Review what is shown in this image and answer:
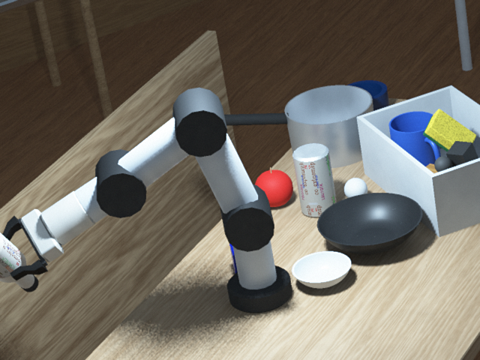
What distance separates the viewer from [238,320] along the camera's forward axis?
317.6 centimetres

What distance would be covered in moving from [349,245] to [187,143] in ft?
1.26

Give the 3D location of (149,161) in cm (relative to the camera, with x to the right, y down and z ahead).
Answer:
(-14.7, -3.0, 308.5)

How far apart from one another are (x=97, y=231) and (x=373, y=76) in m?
1.87

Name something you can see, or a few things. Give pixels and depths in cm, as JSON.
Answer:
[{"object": "sponge", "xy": [447, 130], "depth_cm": 342.0}, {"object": "bowl", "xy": [322, 269], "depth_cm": 327.1}]

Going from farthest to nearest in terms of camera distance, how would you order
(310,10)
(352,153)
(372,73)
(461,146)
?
(310,10)
(372,73)
(352,153)
(461,146)

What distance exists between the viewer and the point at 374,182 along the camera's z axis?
3.53 meters

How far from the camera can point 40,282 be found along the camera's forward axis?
3514 mm

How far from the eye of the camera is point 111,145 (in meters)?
3.68

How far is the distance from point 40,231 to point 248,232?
1.132 ft

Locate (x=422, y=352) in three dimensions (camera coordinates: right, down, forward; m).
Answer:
(0.290, 0.273, 3.006)

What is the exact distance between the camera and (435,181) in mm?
3267

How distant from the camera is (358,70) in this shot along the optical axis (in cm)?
542.6

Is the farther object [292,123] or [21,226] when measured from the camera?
[292,123]

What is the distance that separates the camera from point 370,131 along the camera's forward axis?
3469 mm

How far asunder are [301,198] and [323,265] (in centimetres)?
20.8

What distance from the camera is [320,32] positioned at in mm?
5707

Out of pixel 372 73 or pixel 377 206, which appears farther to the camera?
pixel 372 73
